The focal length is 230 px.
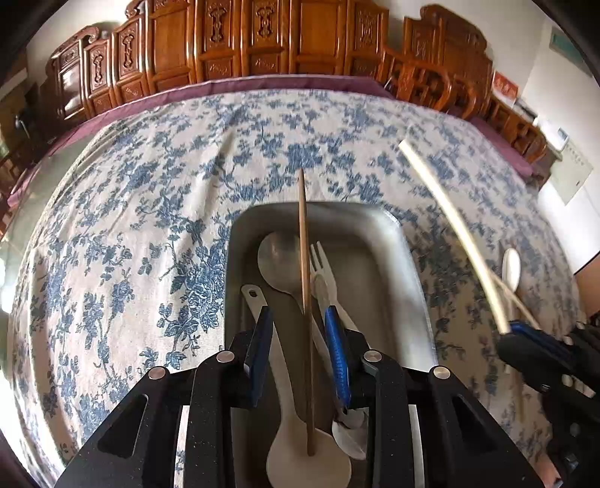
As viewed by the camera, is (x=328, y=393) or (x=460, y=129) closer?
(x=328, y=393)

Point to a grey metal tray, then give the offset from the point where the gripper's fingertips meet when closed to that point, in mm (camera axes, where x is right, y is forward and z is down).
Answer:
(408, 262), offset (75, 15, -30)

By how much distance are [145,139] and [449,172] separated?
53.0 centimetres

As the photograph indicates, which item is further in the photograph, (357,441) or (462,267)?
(462,267)

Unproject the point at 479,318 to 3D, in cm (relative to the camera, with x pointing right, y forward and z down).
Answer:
(18.7, 18.0, 6.5)

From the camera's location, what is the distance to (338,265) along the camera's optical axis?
0.652ft

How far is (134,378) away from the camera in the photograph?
134 mm

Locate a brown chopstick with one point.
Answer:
(305,285)

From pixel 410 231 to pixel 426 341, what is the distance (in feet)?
0.463

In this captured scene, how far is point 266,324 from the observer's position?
0.104 metres

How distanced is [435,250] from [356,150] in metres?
0.180

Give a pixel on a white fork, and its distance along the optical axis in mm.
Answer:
[324, 270], 181 mm

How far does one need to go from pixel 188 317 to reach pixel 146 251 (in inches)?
3.50

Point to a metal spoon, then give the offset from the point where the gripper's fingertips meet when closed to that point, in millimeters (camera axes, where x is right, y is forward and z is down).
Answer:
[277, 258], offset (-17, 50, -32)

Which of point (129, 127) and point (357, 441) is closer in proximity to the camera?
point (357, 441)

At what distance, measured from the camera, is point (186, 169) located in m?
0.260

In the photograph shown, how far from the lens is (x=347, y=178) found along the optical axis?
26.5cm

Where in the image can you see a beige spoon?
(300, 461)

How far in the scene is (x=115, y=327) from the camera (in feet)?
0.502

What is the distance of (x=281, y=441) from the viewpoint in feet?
0.371

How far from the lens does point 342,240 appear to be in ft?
0.653

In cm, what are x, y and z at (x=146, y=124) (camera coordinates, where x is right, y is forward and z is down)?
(-31.9, 34.2, -27.3)
